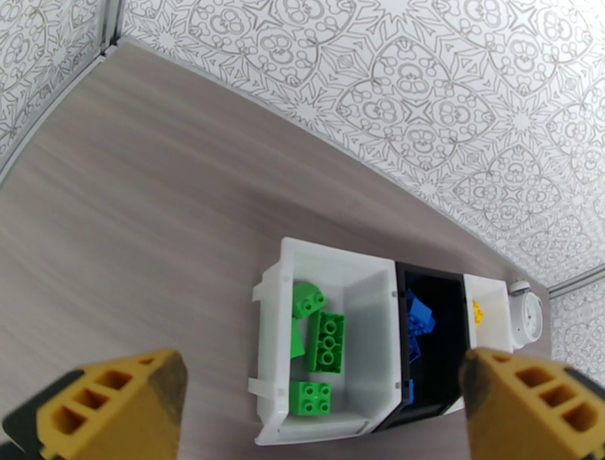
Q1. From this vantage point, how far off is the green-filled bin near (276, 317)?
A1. Somewhere near 23 cm.

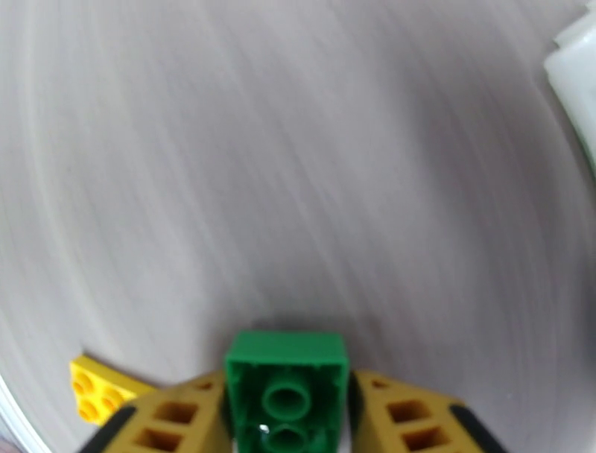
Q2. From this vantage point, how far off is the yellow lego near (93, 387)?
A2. Somewhere near 9 cm.

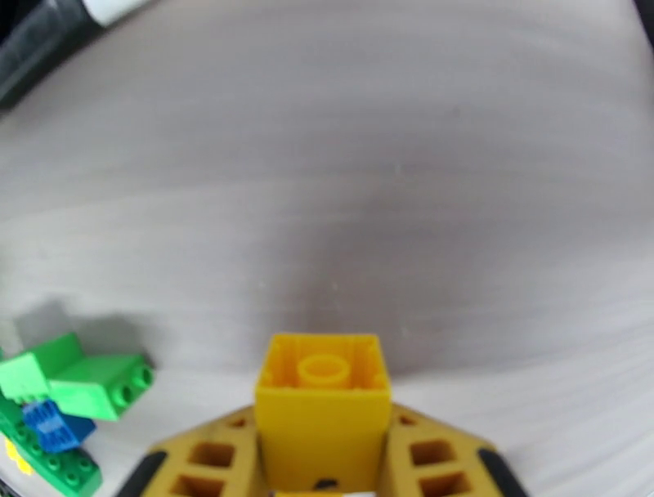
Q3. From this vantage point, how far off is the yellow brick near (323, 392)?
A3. Somewhere near 7 cm.

